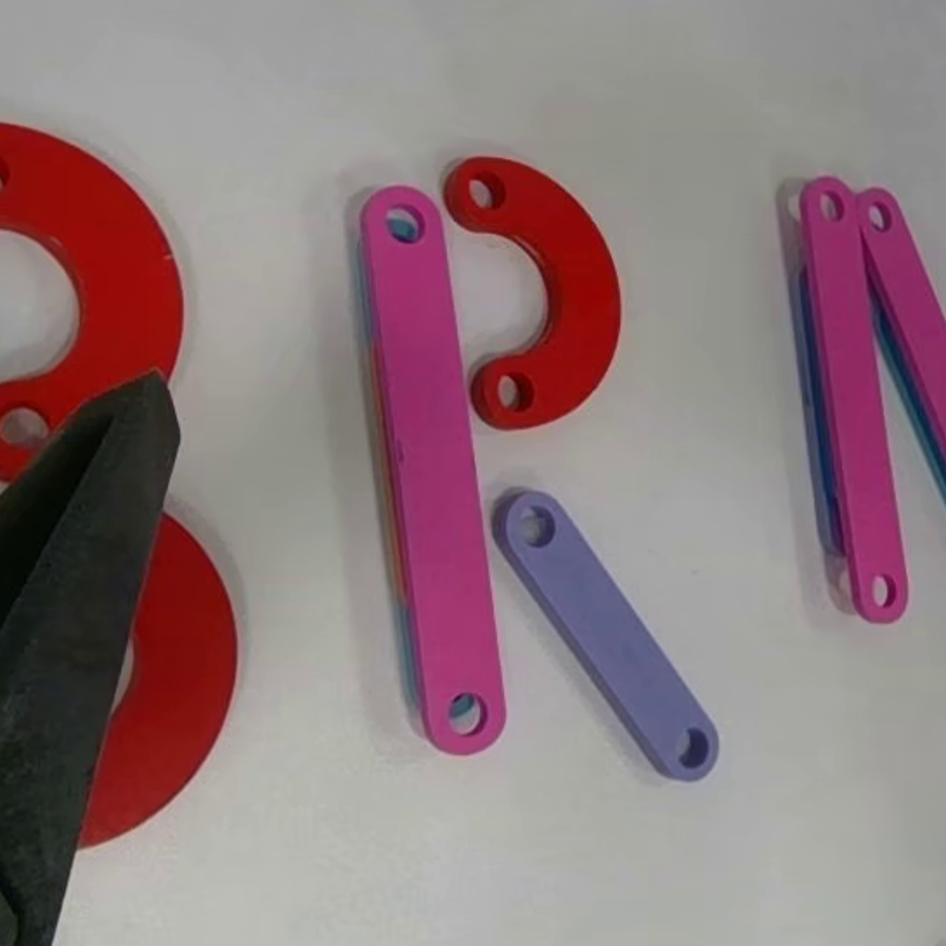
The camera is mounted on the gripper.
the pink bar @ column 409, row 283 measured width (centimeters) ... 2.1
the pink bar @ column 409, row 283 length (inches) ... 5.1
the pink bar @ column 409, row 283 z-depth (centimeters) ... 26.0
